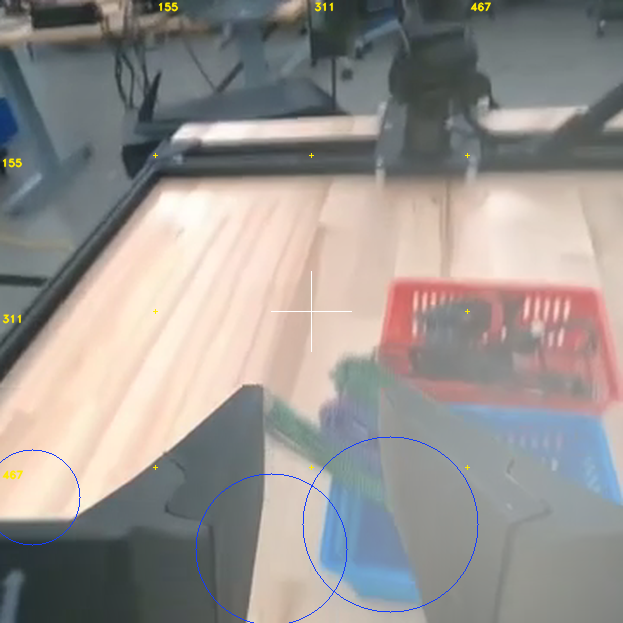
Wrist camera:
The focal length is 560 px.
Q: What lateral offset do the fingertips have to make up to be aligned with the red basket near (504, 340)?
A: 0.149 metres to the right.
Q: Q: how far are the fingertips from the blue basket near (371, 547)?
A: Approx. 0.273 metres.
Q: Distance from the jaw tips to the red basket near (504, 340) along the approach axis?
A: Approx. 0.264 metres.
